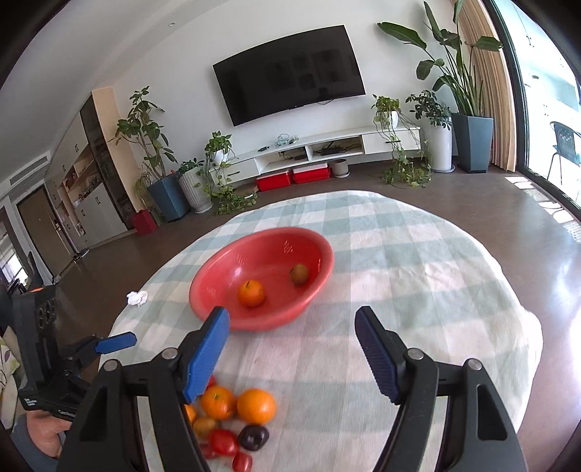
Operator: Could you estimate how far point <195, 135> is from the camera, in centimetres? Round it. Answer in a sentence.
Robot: Point <195, 135> has a depth from the camera of 209 centimetres.
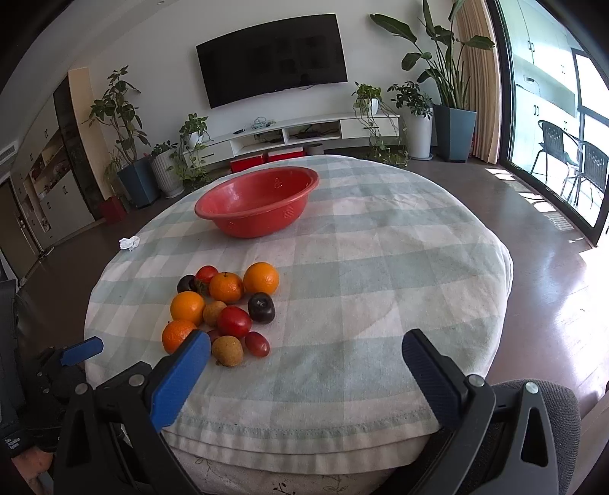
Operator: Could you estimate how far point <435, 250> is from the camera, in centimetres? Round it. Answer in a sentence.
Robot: Point <435, 250> has a depth from the camera of 25 centimetres.
